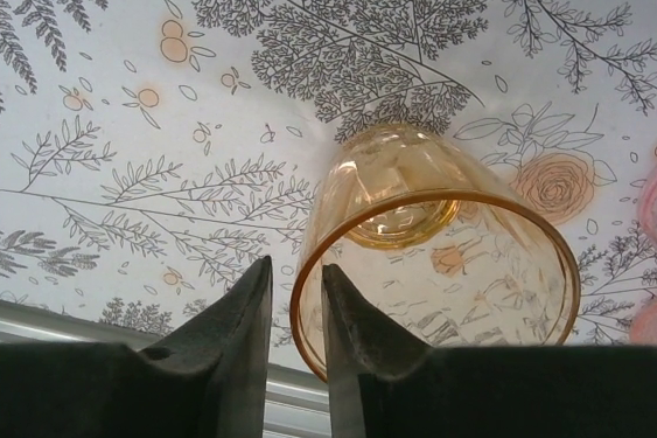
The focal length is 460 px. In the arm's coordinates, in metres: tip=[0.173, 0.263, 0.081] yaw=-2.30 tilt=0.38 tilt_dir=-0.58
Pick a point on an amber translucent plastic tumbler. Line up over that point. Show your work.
Amber translucent plastic tumbler: at (431, 235)
Going straight down, the gripper lands at: (308, 180)
Error right in the picture ≈ 0.061 m
Error up in the picture ≈ -0.029 m
Picture right, in the arm's axes = (cos(yaw), sin(yaw)) = (cos(-2.30), sin(-2.30)) = (-0.666, -0.746)
Picture up, in the arm's axes = (-sin(yaw), cos(yaw)) = (0.746, -0.666)
Move = error right · picture right + error up · picture up = 0.061 · (-0.666, -0.746) + (-0.029) · (0.746, -0.666) = (-0.062, -0.026) m
New position = tip + move = (0.173, 0.263) + (-0.062, -0.026) = (0.111, 0.237) m
Length of the move = √((-0.062)² + (-0.026)²) = 0.067 m
Lined up before moving (within 0.02 m)? 0.067 ≥ 0.02, so no
